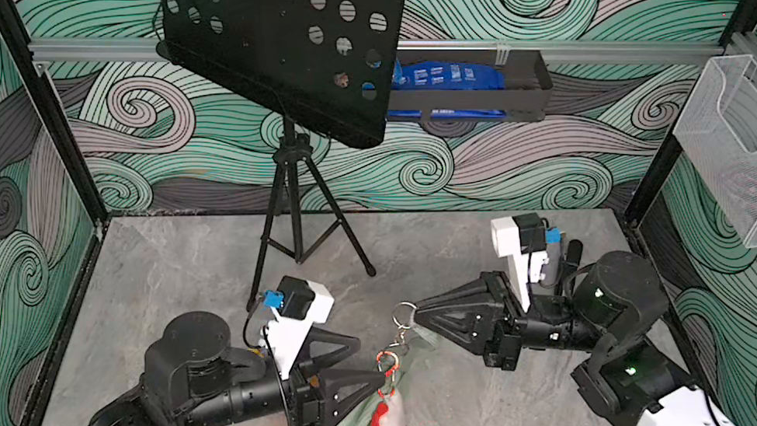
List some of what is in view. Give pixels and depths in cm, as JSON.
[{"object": "blue snack package", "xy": [423, 75], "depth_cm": 93.8}, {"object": "black stapler", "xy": [571, 260], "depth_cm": 110.3}]
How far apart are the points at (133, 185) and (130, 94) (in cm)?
23.0
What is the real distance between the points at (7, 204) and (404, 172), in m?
0.75
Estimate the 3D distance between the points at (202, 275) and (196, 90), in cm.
35.8
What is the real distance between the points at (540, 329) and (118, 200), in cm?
100.0
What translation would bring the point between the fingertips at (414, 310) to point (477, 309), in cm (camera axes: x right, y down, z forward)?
6.1, -0.3, -2.7
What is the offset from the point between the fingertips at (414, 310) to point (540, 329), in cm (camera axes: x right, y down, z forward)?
12.1, 1.5, -3.6
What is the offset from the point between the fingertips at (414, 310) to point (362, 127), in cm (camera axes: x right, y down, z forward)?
-5.0, -22.6, 14.4
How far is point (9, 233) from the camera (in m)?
0.96
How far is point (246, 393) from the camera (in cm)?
53.0
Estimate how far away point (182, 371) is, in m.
0.46
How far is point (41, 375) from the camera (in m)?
1.04
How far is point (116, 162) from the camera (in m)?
1.18
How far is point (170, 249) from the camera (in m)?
1.18
